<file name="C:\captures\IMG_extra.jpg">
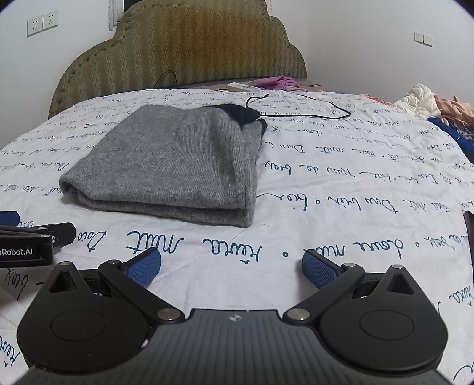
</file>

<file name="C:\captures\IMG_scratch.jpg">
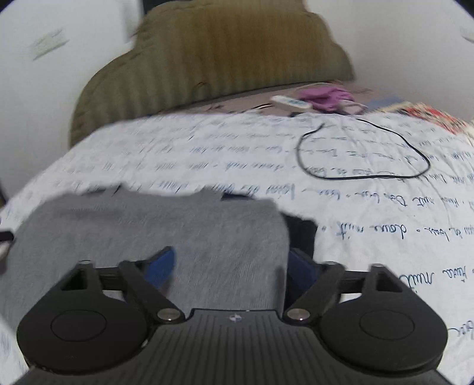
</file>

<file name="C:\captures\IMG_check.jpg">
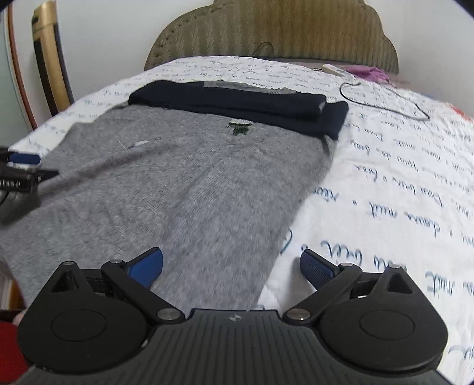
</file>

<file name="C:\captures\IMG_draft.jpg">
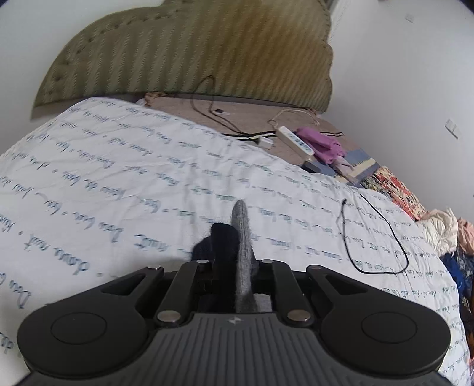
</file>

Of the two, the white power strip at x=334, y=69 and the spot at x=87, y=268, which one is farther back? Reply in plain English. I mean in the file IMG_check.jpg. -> It's the white power strip at x=334, y=69.
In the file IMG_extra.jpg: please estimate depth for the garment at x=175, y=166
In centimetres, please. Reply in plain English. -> 21.1 centimeters, roughly.
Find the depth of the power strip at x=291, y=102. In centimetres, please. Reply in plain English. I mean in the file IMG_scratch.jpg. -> Roughly 76.3 centimeters from the viewpoint.
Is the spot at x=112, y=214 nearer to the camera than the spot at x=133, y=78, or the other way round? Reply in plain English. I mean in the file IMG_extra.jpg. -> That would be the spot at x=112, y=214.
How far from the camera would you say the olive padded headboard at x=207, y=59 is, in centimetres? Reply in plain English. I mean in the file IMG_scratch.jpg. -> It's roughly 89.8 centimeters from the lens.
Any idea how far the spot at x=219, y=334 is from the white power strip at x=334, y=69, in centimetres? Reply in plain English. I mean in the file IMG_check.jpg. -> Estimated: 110.0 centimeters.
